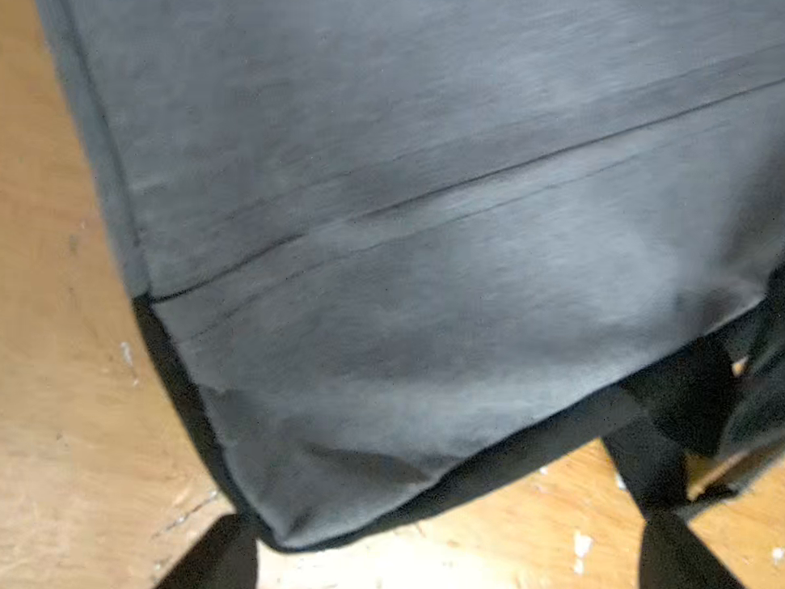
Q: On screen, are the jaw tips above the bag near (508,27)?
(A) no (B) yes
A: A
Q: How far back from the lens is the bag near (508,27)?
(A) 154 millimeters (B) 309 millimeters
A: A
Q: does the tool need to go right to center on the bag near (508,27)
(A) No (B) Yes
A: B
